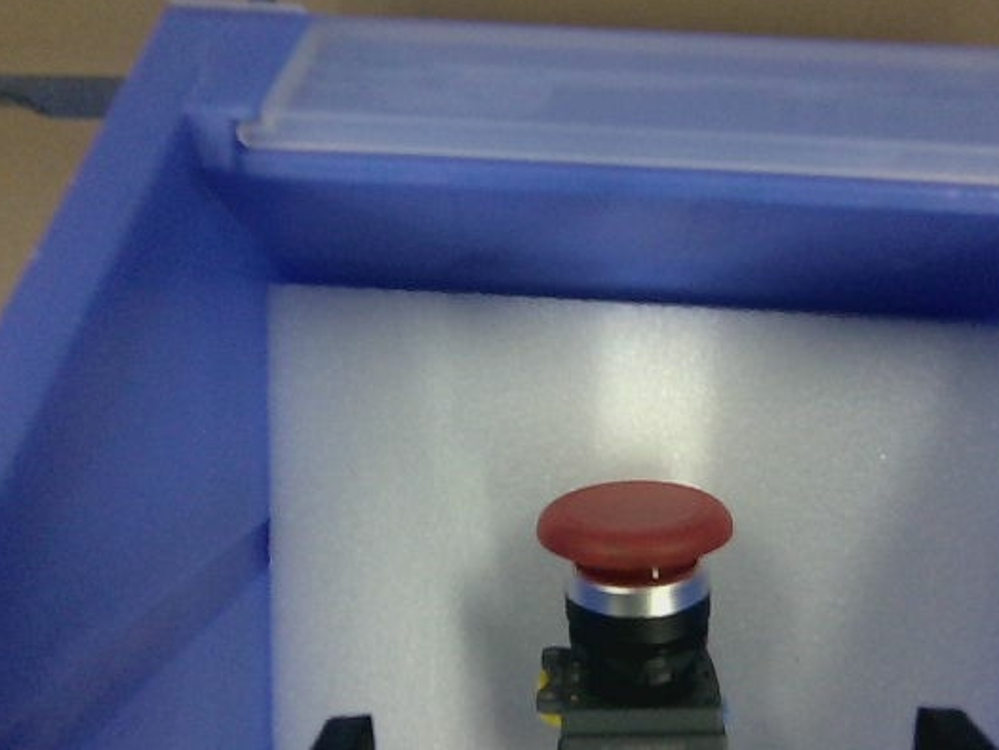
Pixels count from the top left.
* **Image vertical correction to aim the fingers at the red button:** Up.
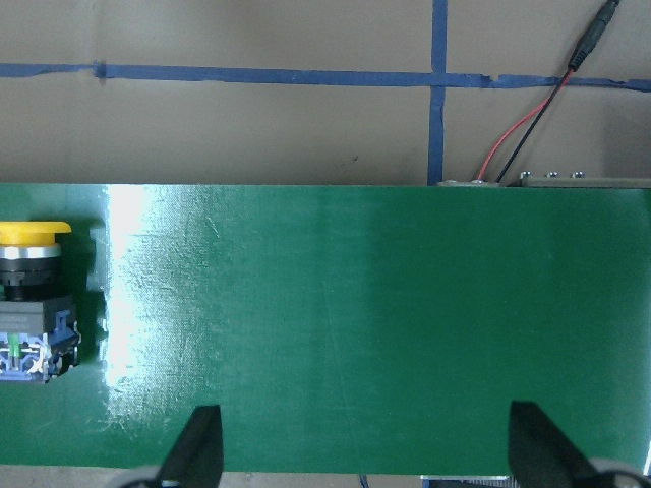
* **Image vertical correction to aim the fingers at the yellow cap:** Up.
